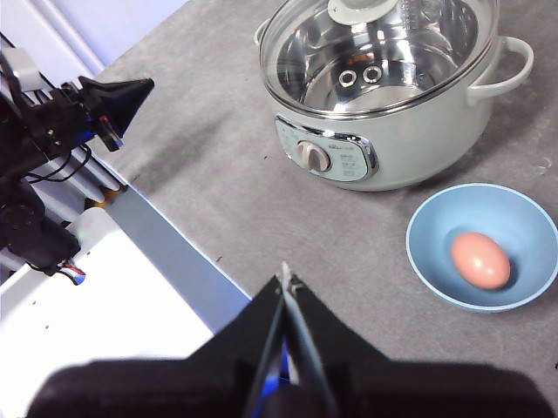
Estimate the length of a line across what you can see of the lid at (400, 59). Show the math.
Real size ~ 21.6 cm
Edges: (261, 59), (476, 59)
Size in the image = 476 - 261 = 215 px
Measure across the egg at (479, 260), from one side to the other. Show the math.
Real size ~ 4.4 cm
Edges: (463, 277), (497, 243)
Size in the image = sqrt((497 - 463)**2 + (277 - 243)**2) = 48 px
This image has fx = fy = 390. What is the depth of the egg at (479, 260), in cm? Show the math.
Distance = focal length * real size / size in the image = 390 * 4.4 / 48 = 35.8 cm
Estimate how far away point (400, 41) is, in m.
0.474
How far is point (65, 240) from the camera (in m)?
0.539
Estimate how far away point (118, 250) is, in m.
0.544
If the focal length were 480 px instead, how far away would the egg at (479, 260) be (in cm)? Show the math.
Distance = focal length * real size / size in the image = 480 * 4.4 / 48 = 44.0 cm
